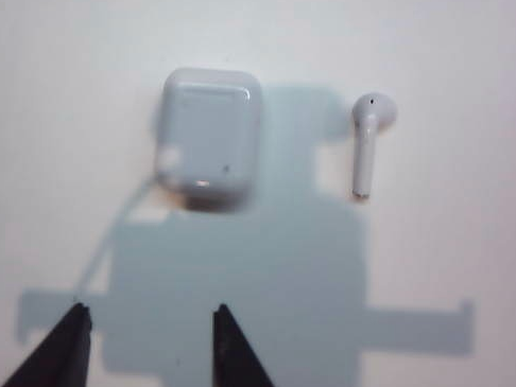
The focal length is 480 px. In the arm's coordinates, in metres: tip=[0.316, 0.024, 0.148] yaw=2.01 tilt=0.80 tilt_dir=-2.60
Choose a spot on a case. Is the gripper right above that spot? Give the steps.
Case: pixel (209, 138)
Where the gripper would land: (208, 288)
Gap right in the picture ≈ 0.001 m
Gap up in the picture ≈ 0.061 m
Picture right, in the arm's axes = (cos(yaw), sin(yaw)) = (cos(2.01), sin(2.01)) = (-0.425, 0.905)
Picture up, in the arm's axes = (-sin(yaw), cos(yaw)) = (-0.905, -0.425)
Move = gap right * picture right + gap up * picture up = 0.001 * (-0.425, 0.905) + 0.061 * (-0.905, -0.425) = (-0.056, -0.025) m
New position = tip + move = (0.316, 0.024) + (-0.056, -0.025) = (0.260, -0.001) m
Distance to move = sqrt((-0.056)^2 + (-0.025)^2) = 0.061 m
Lined up (within 0.02 m)? 0.061 >= 0.02, so no
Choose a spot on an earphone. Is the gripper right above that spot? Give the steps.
Earphone: pixel (368, 142)
Where the gripper would land: (208, 288)
Gap right in the picture ≈ 0.068 m
Gap up in the picture ≈ 0.063 m
Picture right, in the arm's axes = (cos(yaw), sin(yaw)) = (cos(2.01), sin(2.01)) = (-0.425, 0.905)
Picture up, in the arm's axes = (-sin(yaw), cos(yaw)) = (-0.905, -0.425)
Move = gap right * picture right + gap up * picture up = 0.068 * (-0.425, 0.905) + 0.063 * (-0.905, -0.425) = (-0.086, 0.035) m
New position = tip + move = (0.316, 0.024) + (-0.086, 0.035) = (0.230, 0.059) m
Distance to move = sqrt((-0.086)^2 + 0.035^2) = 0.093 m
Lined up (within 0.02 m)? 0.093 >= 0.02, so no
